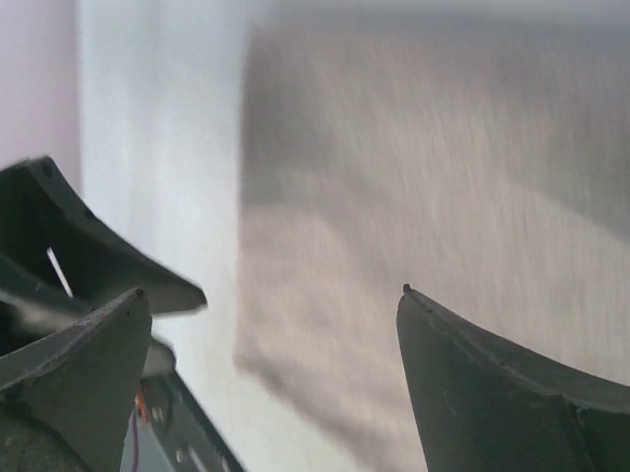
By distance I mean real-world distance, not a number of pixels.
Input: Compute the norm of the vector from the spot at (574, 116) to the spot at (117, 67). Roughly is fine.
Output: ~45 centimeters
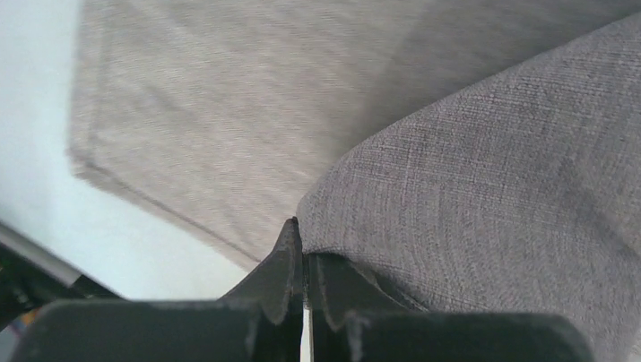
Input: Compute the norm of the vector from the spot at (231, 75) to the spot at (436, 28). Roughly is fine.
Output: ~8 centimeters
